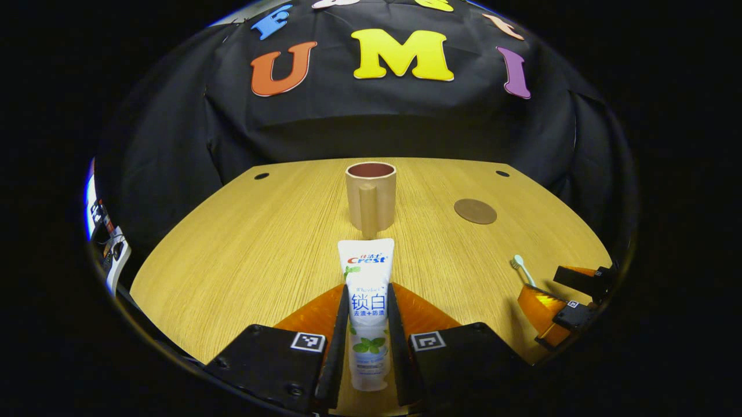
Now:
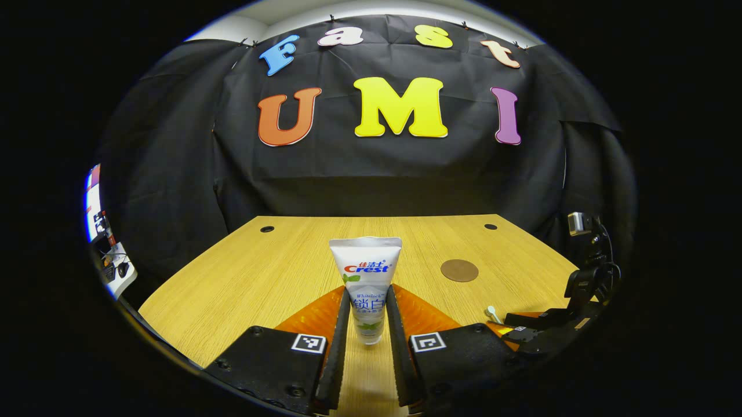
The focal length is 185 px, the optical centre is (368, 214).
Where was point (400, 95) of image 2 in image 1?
[401, 43]
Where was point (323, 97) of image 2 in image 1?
[318, 48]
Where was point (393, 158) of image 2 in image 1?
[396, 98]
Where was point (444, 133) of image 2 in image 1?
[450, 77]
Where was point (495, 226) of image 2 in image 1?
[508, 174]
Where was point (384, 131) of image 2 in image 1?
[385, 73]
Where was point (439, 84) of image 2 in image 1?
[442, 37]
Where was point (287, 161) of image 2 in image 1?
[281, 108]
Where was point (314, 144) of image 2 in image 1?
[310, 88]
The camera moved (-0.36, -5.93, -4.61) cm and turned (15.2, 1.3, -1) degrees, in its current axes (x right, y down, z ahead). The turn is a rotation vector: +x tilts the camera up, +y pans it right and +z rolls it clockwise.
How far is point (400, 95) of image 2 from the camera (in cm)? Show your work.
In image 1: (401, 43)
Lens distortion: too large to triangulate
Depth ≈ 56.8 cm
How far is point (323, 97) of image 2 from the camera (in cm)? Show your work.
In image 1: (318, 48)
Lens distortion: too large to triangulate
Depth ≈ 58.1 cm
